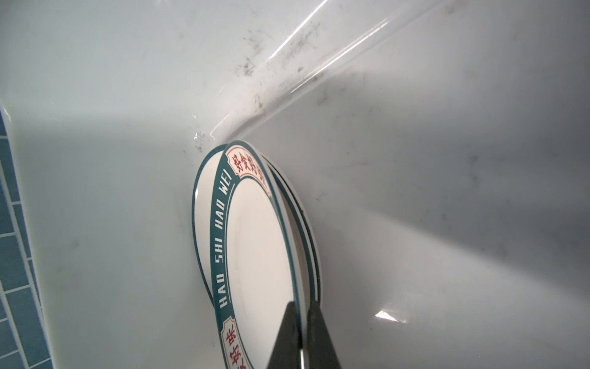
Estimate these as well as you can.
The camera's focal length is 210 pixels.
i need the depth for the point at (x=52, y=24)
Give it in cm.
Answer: 10 cm.
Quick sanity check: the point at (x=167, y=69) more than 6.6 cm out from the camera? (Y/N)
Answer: Y
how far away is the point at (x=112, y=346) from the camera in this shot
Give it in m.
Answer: The depth is 0.18 m.
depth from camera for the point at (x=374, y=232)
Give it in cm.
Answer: Estimated at 12 cm.
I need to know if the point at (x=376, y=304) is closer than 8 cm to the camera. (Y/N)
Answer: N
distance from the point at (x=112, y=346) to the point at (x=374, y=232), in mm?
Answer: Approximately 240 mm.
